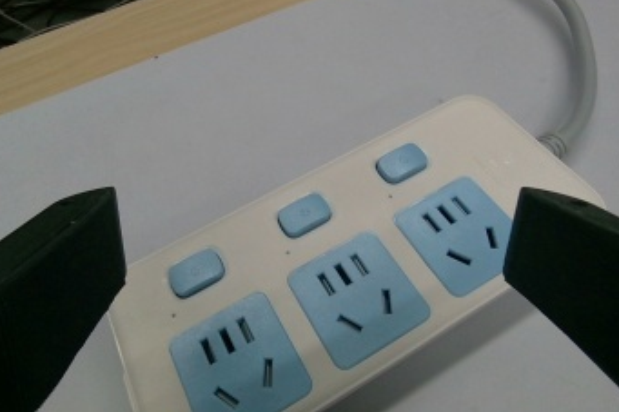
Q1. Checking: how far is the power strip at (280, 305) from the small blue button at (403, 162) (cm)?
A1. 6.9 cm

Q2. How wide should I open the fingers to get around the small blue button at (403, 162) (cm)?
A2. 1.2 cm

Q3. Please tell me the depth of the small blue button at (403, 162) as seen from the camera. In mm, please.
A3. 146 mm

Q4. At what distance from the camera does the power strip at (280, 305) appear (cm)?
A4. 12.6 cm

